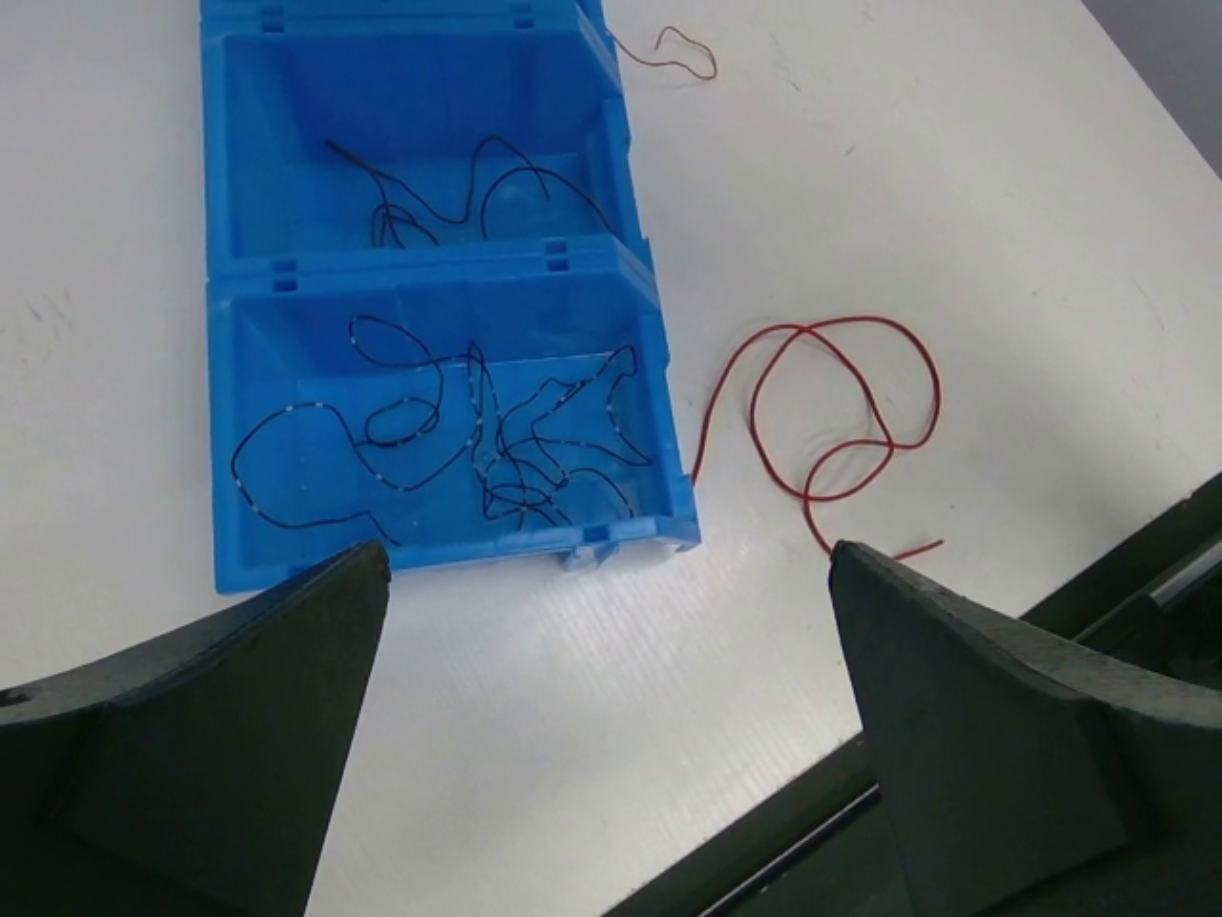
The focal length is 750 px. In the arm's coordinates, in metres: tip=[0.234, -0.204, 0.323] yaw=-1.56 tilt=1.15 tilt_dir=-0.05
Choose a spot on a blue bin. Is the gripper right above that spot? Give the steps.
Blue bin: at (440, 358)
Spot straight below the gripper: (543, 633)
Gap right in the picture: about -0.066 m
Gap up in the picture: about 0.160 m
Picture right, in the arm's axes = (cos(yaw), sin(yaw)) = (cos(-1.56), sin(-1.56)) = (0.011, -1.000)
Picture up, in the arm's axes = (-sin(yaw), cos(yaw)) = (1.000, 0.011)
Move = gap right * picture right + gap up * picture up = -0.066 * (0.011, -1.000) + 0.160 * (1.000, 0.011) = (0.159, 0.068) m
Target = tip + move = (0.234, -0.204) + (0.159, 0.068) = (0.393, -0.136) m
Length of the move = sqrt(0.159^2 + 0.068^2) = 0.173 m
Lined up (within 0.02 m)? 0.173 >= 0.02, so no
